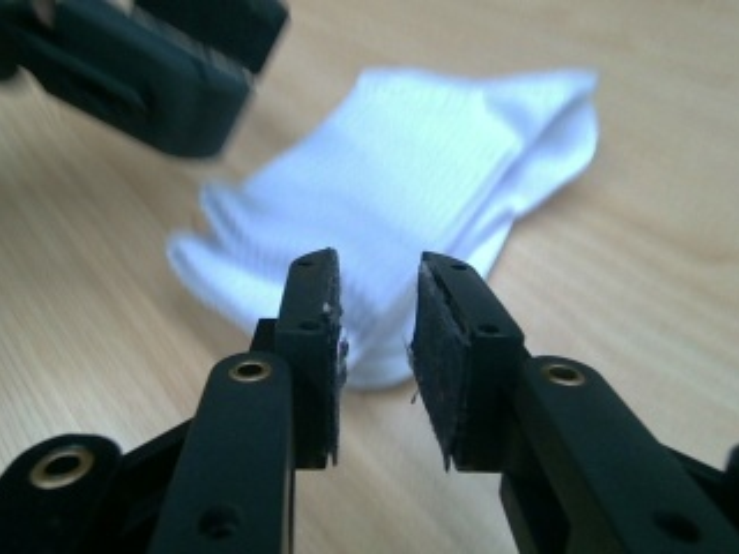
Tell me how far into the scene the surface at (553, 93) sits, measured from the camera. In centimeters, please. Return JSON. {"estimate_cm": 18.7}
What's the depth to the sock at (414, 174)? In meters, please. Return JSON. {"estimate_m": 0.185}
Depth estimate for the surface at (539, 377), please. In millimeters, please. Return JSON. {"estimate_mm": 72}
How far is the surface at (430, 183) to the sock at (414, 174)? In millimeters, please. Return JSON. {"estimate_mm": 7}
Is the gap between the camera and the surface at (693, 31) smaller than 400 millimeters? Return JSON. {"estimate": true}
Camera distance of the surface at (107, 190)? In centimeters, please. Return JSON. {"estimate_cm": 20.6}
